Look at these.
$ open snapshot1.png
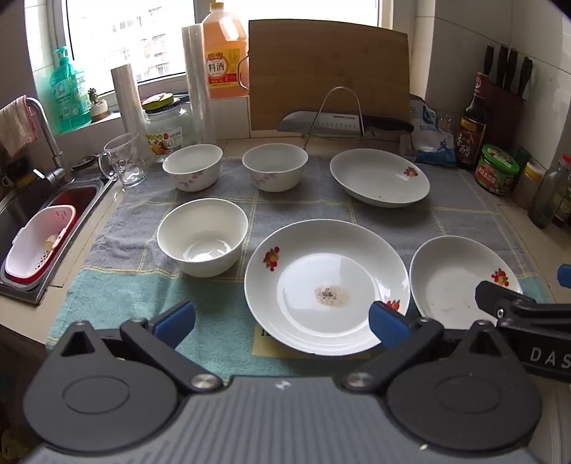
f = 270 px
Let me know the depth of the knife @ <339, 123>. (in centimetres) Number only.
51.1
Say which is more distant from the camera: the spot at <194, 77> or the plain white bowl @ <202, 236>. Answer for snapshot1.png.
spot at <194, 77>
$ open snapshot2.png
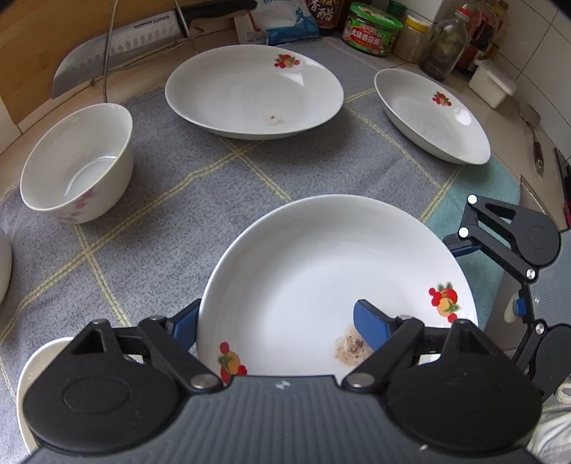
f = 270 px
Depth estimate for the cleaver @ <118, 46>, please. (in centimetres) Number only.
19.7
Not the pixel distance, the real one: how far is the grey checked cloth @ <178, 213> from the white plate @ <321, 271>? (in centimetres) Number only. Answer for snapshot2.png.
11.5
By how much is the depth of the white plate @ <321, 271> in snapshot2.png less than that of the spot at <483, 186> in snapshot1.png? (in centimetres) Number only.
29.6
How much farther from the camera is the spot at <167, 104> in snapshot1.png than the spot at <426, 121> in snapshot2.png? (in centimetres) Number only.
17.8
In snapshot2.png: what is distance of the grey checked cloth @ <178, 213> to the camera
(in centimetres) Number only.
19.4
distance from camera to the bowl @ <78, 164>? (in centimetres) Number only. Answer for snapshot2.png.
19.0
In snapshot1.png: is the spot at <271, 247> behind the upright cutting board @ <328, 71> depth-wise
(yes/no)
no
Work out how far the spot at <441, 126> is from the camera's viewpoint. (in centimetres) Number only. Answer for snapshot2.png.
29.9
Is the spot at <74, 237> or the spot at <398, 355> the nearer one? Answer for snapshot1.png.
spot at <398, 355>
